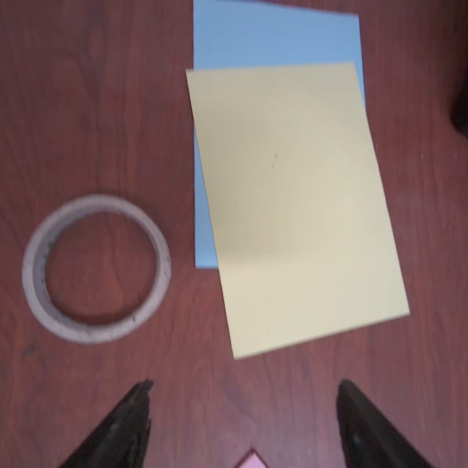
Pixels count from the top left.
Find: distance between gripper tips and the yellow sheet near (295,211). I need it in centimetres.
The gap between the jaw tips and the yellow sheet near (295,211) is about 14.5 centimetres.
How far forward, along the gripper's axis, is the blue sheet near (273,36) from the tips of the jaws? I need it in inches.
In the gripper's forward direction, the gap from the tips to the blue sheet near (273,36) measures 8.6 inches.
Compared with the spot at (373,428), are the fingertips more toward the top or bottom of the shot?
The fingertips are closer to the top edge than the spot at (373,428).
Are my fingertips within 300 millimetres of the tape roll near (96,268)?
yes
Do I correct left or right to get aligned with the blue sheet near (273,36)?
For alignment with the blue sheet near (273,36), the direction of travel is right.
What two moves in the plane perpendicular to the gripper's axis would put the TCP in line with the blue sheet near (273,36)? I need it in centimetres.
To center the blue sheet near (273,36) on the tool axis, the gripper moves 2.5 centimetres right and 13.4 centimetres up.
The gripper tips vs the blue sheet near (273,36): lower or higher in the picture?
In the picture, the gripper tips appear lower than the blue sheet near (273,36).
